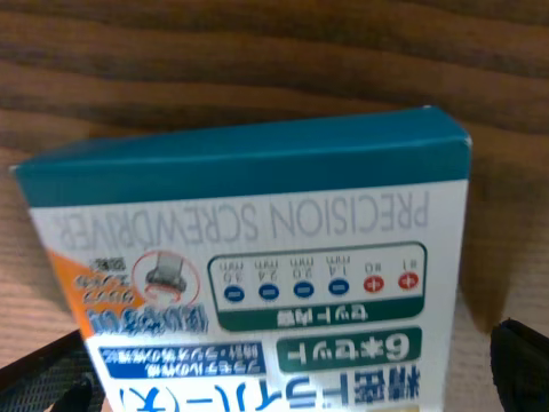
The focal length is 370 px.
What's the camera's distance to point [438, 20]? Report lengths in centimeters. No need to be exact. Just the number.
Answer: 7
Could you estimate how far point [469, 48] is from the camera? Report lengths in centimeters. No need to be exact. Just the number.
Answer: 7
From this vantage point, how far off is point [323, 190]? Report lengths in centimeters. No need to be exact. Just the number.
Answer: 6
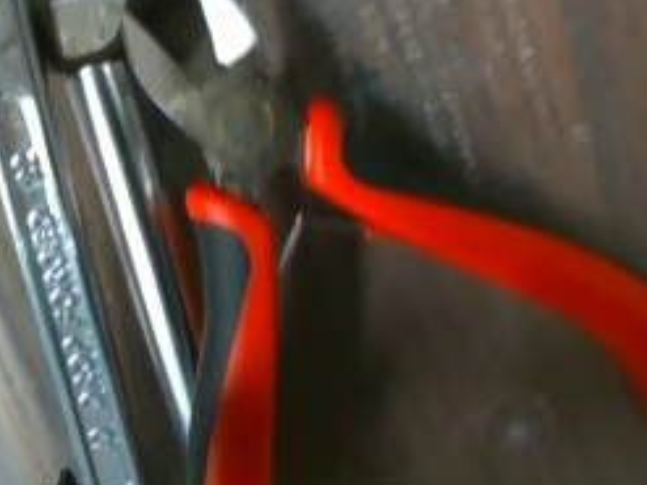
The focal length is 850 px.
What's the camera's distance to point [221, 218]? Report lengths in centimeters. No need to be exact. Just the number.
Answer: 11
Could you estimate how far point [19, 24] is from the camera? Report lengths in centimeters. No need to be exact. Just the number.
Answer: 11
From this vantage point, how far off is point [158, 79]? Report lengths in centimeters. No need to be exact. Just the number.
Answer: 12
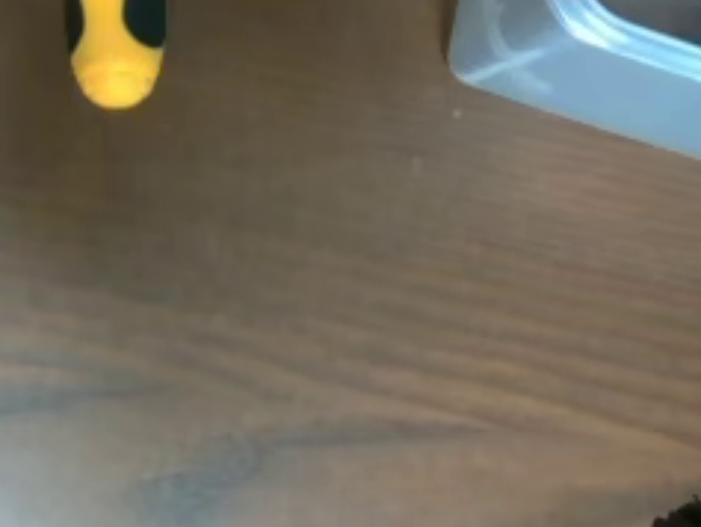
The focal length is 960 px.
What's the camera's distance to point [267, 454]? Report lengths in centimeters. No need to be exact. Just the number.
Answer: 30
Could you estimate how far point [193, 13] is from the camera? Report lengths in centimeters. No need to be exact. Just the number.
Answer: 30
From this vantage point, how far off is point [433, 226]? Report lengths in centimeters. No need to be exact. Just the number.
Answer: 32
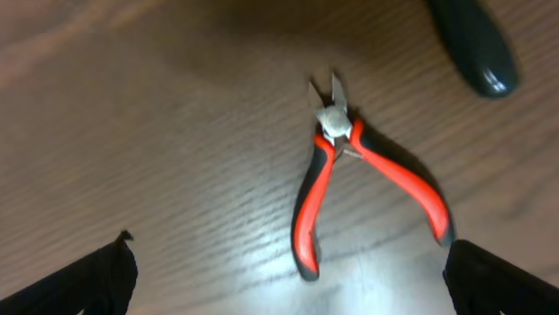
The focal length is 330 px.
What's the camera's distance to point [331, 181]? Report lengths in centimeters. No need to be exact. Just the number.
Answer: 17
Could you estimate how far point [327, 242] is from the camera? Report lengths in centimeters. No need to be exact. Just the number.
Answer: 18
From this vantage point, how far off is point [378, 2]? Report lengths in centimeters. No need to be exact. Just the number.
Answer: 15
